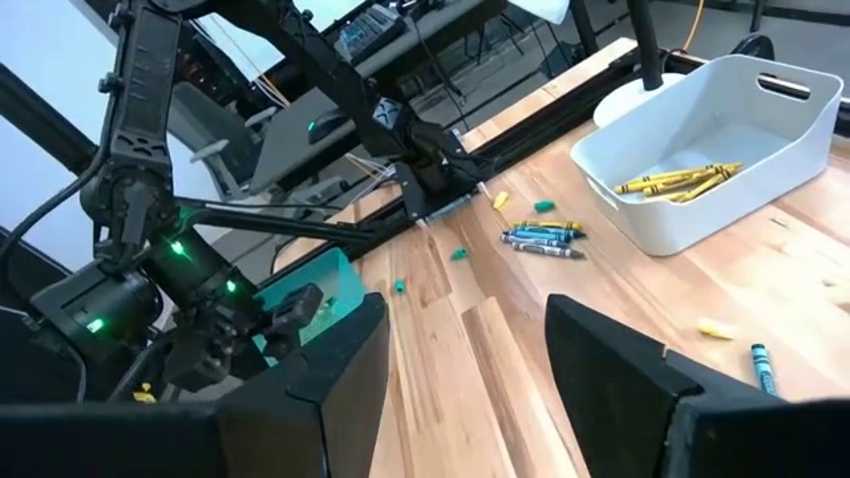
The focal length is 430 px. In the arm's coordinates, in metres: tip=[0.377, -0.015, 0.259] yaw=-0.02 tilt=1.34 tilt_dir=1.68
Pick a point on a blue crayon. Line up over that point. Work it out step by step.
Blue crayon: pixel (760, 352)
Spot straight below the gripper: below the image
Error right in the image ≈ 0.113 m
Error up in the image ≈ 0.123 m
Image right, in the arm's axes = (cos(yaw), sin(yaw)) = (cos(-0.02), sin(-0.02)) = (1.000, -0.020)
Image up, in the arm's axes = (-sin(yaw), cos(yaw)) = (0.020, 1.000)
Move = error right × image right + error up × image up = 0.113 × (1.000, -0.020) + 0.123 × (0.020, 1.000) = (0.115, 0.121) m
New position = tip + move = (0.377, -0.015) + (0.115, 0.121) = (0.492, 0.106) m
Length of the move = √(0.115² + 0.121²) = 0.167 m
Already lined up (within 0.02 m)? 0.167 ≥ 0.02, so no
